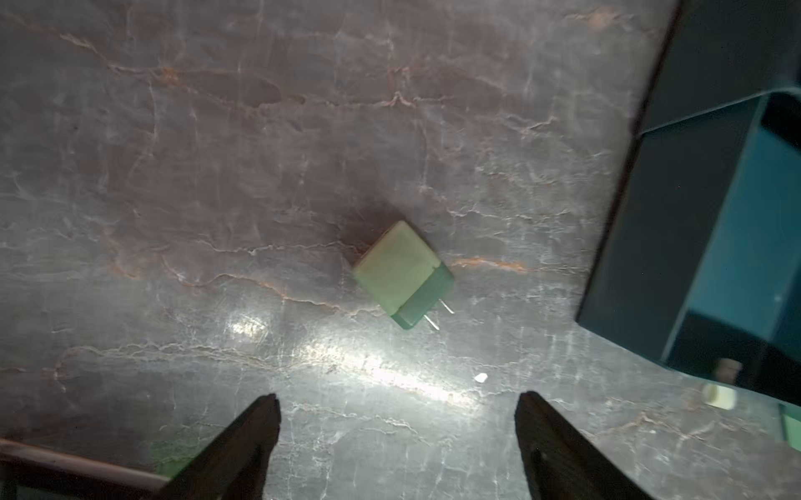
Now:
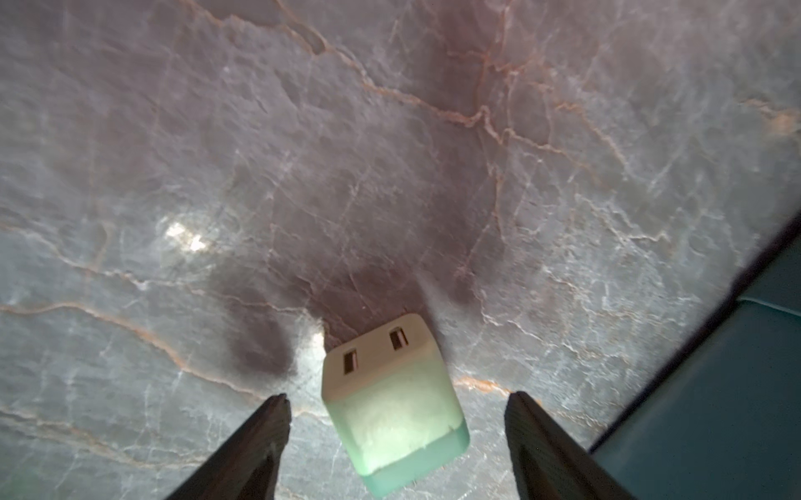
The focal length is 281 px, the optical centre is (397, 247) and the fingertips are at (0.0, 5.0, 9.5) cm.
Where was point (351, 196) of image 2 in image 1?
[343, 167]
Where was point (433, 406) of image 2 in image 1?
[417, 256]
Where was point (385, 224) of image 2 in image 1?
[366, 176]
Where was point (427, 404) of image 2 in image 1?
[412, 256]
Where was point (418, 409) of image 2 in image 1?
[408, 262]
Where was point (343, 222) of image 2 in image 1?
[343, 183]
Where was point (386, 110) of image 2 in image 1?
[346, 115]
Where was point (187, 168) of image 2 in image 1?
[259, 182]
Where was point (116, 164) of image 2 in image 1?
[228, 193]
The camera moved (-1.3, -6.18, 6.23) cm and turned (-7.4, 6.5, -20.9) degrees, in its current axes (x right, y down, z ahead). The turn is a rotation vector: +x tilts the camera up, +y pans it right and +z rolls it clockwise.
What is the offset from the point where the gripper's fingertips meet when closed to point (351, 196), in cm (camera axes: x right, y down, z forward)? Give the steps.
In image 1: (343, 167)
Lens distortion: small
With the camera's turn undone = (343, 167) rotated by (7.4, -6.5, 20.9) degrees = (348, 103)
Shift in y = 103 − 196 = -93 px
Pixels from centre = 103 − 247 = -144 px
Depth = (focal length × move down − pixels from centre × move ahead) ÷ shift = (281 × (-6.18) − (-144) × 6.23) ÷ (-93) = (-1736.58 − (-897.12)) ÷ (-93) = -839.46 ÷ (-93) = 9.0 cm
Right of the camera = (x − centre x) × depth ÷ focal length = (351 − 397) × 9.0 ÷ 281 = -1.5 cm
Down from the camera = (y − centre y) × depth ÷ focal length = (196 − 247) × 9.0 ÷ 281 = -1.6 cm
From the fingertips = (right, down, depth) − fingertips = (-1.5, -1.6, 9.0) − (0.0, 5.0, 9.5) = (-1.5, -6.6, -0.5) cm
Between the fingers? no
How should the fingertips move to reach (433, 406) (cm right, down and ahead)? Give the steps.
In image 1: (417, 256)
Lens distortion: small
With the camera's turn undone = (417, 256) rotated by (7.4, -6.5, 20.9) degrees = (388, 221)
Shift in y = 221 − 406 = -185 px
Pixels from centre = 221 − 247 = -26 px
Depth = (focal length × move down − pixels from centre × move ahead) ÷ shift = (281 × (-6.18) − (-26) × 6.23) ÷ (-185) = (-1736.58 − (-161.98)) ÷ (-185) = -1574.6 ÷ (-185) = 8.5 cm
Right of the camera ≈ 1.1 cm
Down from the camera ≈ 4.5 cm
From the fingertips = (right, down, depth) − fingertips = (1.1, 4.5, 8.5) − (0.0, 5.0, 9.5) = (1.1, -0.5, -1.0) cm
Between the fingers? yes
